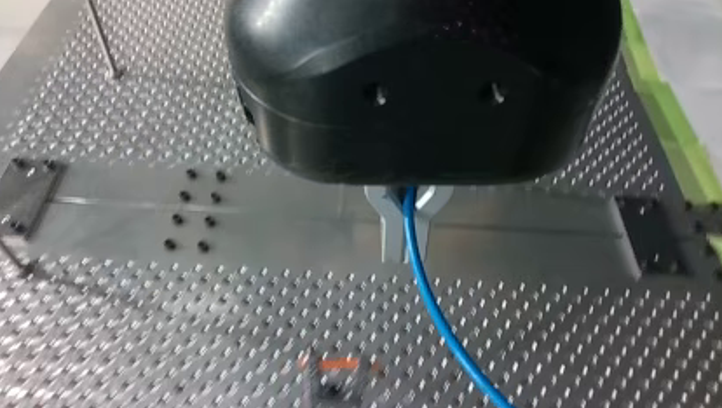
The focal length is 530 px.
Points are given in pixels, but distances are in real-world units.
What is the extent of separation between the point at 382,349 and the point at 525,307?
0.459 feet

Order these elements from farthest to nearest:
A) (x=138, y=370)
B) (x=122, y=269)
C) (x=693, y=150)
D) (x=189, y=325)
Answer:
(x=693, y=150), (x=122, y=269), (x=189, y=325), (x=138, y=370)

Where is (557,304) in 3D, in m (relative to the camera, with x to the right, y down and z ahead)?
(0.181, 0.093, 0.487)

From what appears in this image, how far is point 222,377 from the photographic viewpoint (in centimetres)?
42.2

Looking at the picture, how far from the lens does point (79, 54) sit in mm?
665

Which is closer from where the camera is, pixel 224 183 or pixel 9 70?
pixel 224 183

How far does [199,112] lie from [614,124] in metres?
0.496

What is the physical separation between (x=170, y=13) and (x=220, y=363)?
0.516 m

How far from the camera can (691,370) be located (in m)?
0.453

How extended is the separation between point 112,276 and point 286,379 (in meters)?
0.188

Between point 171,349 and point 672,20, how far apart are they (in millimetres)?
839

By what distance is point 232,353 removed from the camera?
436 millimetres

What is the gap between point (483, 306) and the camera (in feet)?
1.577

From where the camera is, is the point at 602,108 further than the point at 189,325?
Yes

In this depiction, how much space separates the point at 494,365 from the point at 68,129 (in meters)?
0.503

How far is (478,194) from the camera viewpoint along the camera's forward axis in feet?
1.854

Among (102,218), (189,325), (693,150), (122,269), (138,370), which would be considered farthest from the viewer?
(693,150)

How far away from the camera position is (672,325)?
47.9 centimetres

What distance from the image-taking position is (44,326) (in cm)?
44.0

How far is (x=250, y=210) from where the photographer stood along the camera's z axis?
531mm

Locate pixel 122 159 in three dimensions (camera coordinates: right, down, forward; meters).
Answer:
(-0.250, -0.047, 0.562)

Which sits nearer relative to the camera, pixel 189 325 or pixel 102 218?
pixel 189 325

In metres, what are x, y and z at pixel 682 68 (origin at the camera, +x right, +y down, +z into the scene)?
(0.445, -0.187, 0.739)
